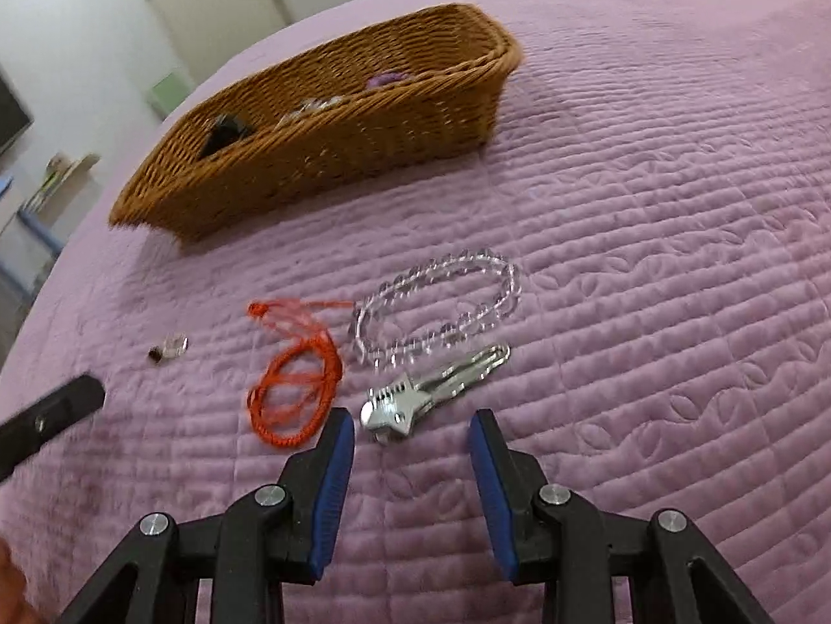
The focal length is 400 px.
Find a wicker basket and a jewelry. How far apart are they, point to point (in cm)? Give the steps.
Wicker basket: at (300, 166), depth ≈ 21.4 cm
Jewelry: at (372, 353), depth ≈ 15.6 cm
Difference across the image ≈ 11.3 cm
Depth difference = 21.4 − 15.6 = 5.8 cm
Distance = √(difference across the image² + depth difference²) = √(11.3² + 5.8²) = 12.7 cm
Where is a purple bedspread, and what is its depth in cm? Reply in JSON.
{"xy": [704, 177], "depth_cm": 15.7}
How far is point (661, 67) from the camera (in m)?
0.240
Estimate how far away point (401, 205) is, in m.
0.206
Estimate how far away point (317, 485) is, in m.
0.085
